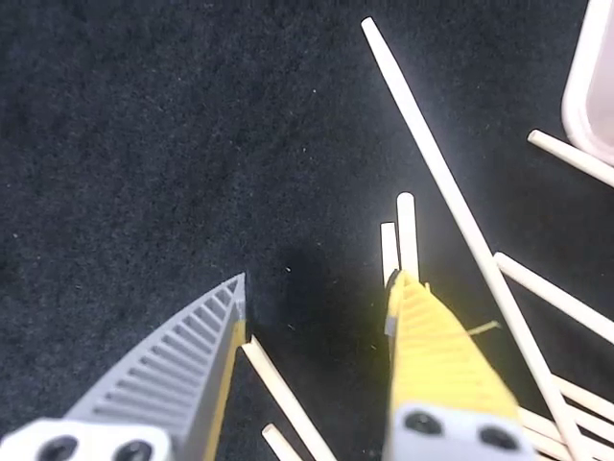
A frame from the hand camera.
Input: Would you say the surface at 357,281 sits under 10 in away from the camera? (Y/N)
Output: Y.
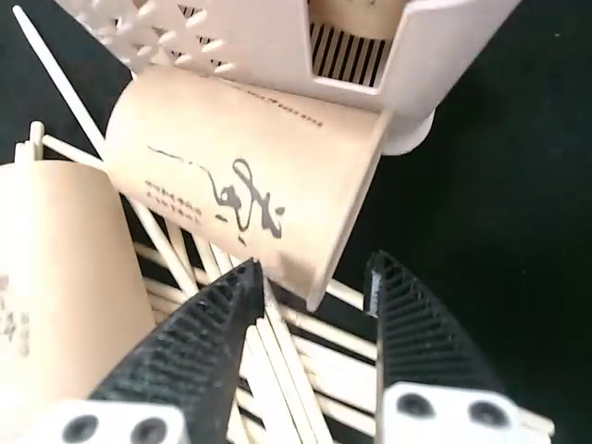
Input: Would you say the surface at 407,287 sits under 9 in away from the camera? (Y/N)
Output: Y.
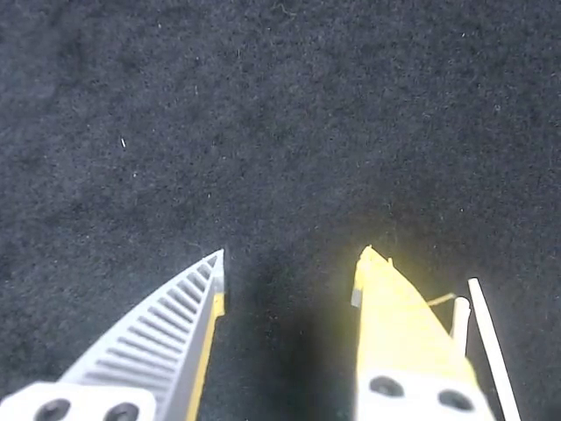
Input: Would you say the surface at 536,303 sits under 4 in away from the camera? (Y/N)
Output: N.
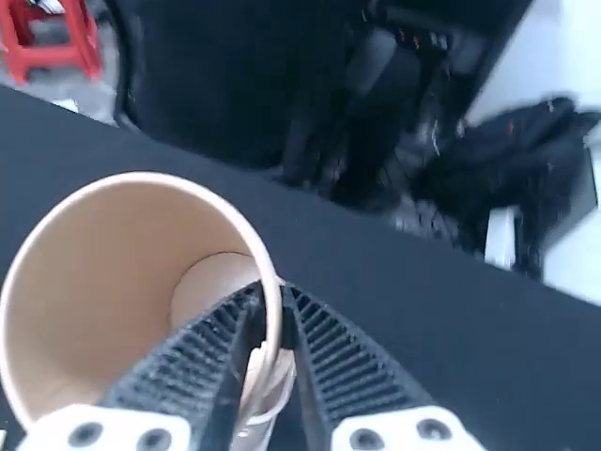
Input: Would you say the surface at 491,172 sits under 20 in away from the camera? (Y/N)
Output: N.
